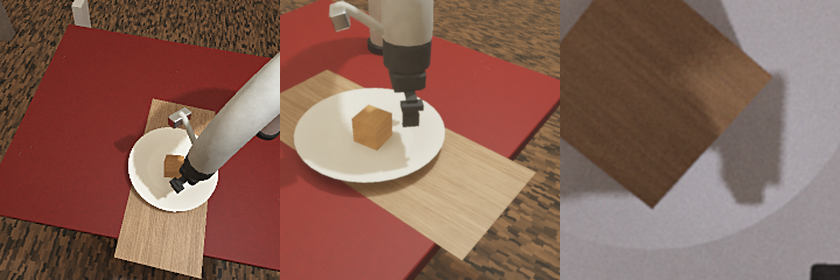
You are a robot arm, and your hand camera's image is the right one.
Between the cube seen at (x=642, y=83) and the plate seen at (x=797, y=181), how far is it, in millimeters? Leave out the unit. 86
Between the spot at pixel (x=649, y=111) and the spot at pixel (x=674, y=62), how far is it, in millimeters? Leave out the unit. 15
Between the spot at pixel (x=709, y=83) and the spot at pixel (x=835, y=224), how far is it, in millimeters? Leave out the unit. 89
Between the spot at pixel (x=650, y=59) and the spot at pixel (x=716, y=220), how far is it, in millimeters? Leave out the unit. 86
